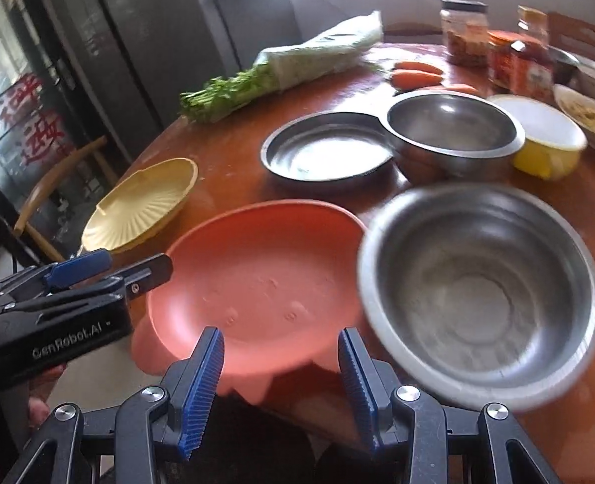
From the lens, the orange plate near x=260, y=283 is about 0.216 metres away.
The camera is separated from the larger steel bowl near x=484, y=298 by 0.170 metres.
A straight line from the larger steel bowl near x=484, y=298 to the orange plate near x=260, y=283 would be 0.154 metres long.
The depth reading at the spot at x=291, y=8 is 1.157 metres.
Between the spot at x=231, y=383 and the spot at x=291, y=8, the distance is 1.558 metres.
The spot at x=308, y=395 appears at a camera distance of 0.159 metres.
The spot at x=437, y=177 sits 0.203 metres from the camera.
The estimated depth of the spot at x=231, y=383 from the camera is 0.143 metres.
